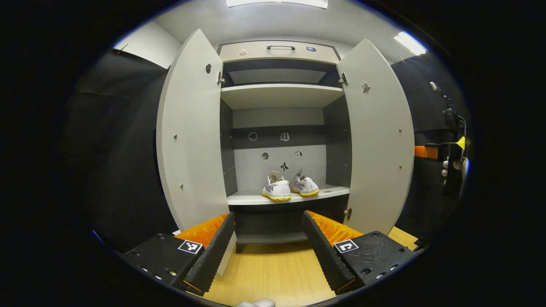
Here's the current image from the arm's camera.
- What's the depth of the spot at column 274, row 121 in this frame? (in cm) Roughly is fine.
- Roughly 70 cm
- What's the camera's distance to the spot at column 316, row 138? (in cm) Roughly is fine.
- Roughly 71 cm
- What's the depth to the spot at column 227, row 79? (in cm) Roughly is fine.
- Roughly 49 cm
